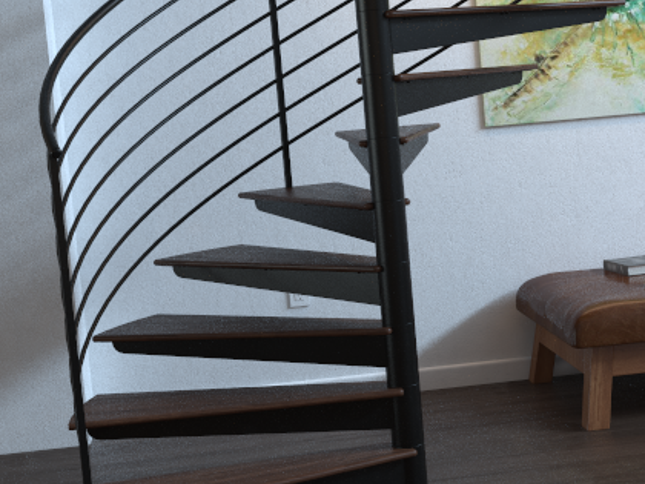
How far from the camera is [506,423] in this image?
500 cm

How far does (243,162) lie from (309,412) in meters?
1.65

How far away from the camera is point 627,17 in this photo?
5548 millimetres

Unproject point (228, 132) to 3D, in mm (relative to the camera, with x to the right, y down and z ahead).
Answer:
(-377, -437, 5462)

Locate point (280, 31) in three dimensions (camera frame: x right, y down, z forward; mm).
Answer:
(-168, -842, 5441)

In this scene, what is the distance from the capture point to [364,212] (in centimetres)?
414

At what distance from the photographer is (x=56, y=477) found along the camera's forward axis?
190 inches

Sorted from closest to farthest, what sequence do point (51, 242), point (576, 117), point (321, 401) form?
point (321, 401) → point (51, 242) → point (576, 117)

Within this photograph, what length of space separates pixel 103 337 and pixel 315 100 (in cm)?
157

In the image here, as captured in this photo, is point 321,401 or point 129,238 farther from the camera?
point 129,238

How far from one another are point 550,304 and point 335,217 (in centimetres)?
115

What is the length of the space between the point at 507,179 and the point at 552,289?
57cm

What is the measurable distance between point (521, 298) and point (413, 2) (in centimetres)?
127

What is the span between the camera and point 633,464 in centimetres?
434

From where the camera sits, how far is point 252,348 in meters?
4.24

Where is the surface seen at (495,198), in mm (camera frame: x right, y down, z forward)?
(712, -177, 5589)

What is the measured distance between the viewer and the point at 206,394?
4.24 m

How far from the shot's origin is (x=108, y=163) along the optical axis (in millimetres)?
5433

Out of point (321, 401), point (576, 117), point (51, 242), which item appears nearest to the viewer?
point (321, 401)

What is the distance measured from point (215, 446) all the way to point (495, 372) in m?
1.29

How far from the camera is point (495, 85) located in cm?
461

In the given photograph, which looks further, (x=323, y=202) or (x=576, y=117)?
(x=576, y=117)
